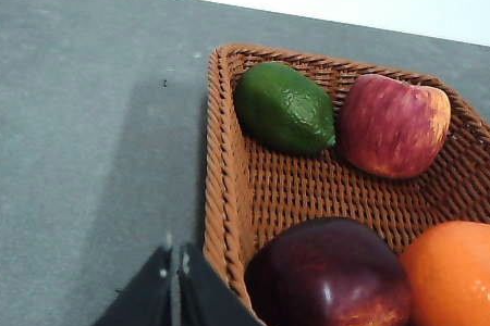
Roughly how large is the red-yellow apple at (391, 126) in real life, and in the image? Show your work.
True span ~ 6.4 cm
Endpoints: (381, 175), (402, 82)
Apparent span = sqrt((402 - 381)**2 + (175 - 82)**2) = 95 px
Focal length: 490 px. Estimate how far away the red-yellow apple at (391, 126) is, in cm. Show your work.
Depth = focal length * true span / apparent span = 490 * 6.4 / 95 = 33.0 cm
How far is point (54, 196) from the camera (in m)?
0.314
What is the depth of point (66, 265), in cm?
26.8
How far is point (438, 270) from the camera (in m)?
0.220
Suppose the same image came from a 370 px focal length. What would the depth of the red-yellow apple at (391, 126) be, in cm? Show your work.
Depth = focal length * true span / apparent span = 370 * 6.4 / 95 = 24.9 cm
